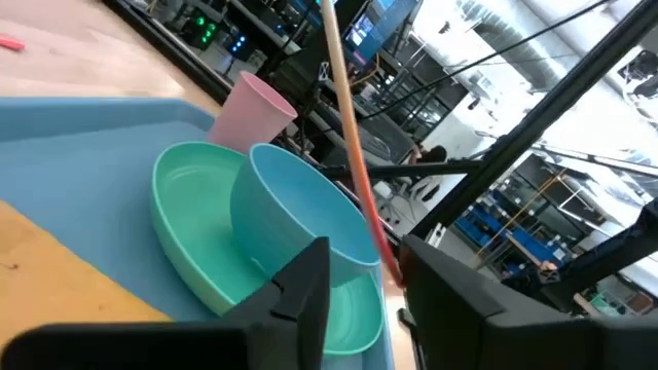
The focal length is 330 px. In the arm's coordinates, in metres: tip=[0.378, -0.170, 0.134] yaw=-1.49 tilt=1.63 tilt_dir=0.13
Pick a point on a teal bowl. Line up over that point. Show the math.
Teal bowl: pixel (298, 195)
Spot straight below the gripper: below the picture
Offset right in the picture ≈ 0.005 m
Offset up in the picture ≈ 0.247 m
Picture right, in the arm's axes = (cos(yaw), sin(yaw)) = (cos(-1.49), sin(-1.49)) = (0.081, -0.997)
Picture up, in the arm's axes = (-sin(yaw), cos(yaw)) = (0.997, 0.081)
Move = offset right · picture right + offset up · picture up = 0.005 · (0.081, -0.997) + 0.247 · (0.997, 0.081) = (0.247, 0.015) m
New position = tip + move = (0.378, -0.170) + (0.247, 0.015) = (0.625, -0.155) m
Length of the move = √(0.247² + 0.015²) = 0.247 m
Lined up already (within 0.02 m)? 0.247 ≥ 0.02, so no
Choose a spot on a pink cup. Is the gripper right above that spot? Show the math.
Pink cup: pixel (257, 114)
Spot straight below the gripper: below the picture
Offset right in the picture ≈ -0.088 m
Offset up in the picture ≈ 0.287 m
Picture right, in the arm's axes = (cos(yaw), sin(yaw)) = (cos(-1.49), sin(-1.49)) = (0.081, -0.997)
Picture up, in the arm's axes = (-sin(yaw), cos(yaw)) = (0.997, 0.081)
Move = offset right · picture right + offset up · picture up = -0.088 · (0.081, -0.997) + 0.287 · (0.997, 0.081) = (0.279, 0.111) m
New position = tip + move = (0.378, -0.170) + (0.279, 0.111) = (0.657, -0.059) m
Length of the move = √(0.279² + 0.111²) = 0.300 m
Lined up (within 0.02 m)? 0.300 ≥ 0.02, so no
